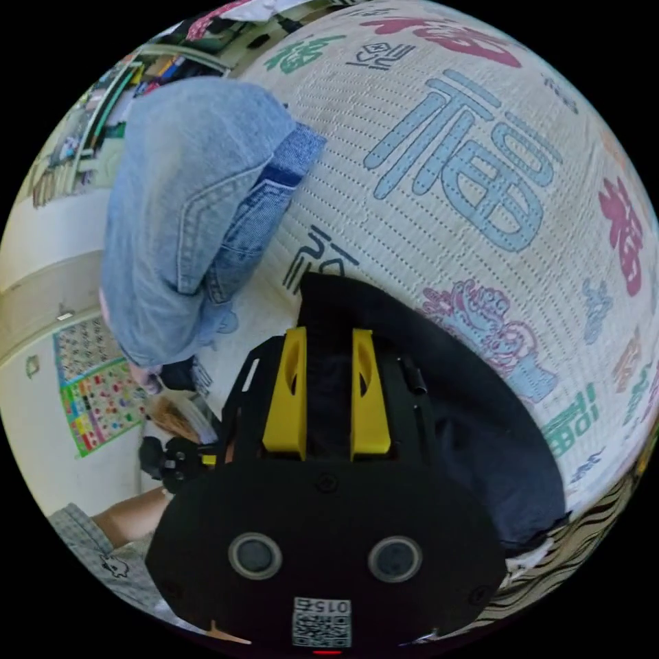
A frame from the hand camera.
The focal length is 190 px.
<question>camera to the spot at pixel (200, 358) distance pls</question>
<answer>around 29.9 cm</answer>
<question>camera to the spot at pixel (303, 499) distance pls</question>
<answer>around 4.1 cm</answer>
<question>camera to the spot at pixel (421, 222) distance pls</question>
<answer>around 11.3 cm</answer>
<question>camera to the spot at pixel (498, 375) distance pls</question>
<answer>around 12.0 cm</answer>
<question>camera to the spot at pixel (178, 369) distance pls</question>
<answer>around 30.7 cm</answer>
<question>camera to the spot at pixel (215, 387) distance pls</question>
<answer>around 30.3 cm</answer>
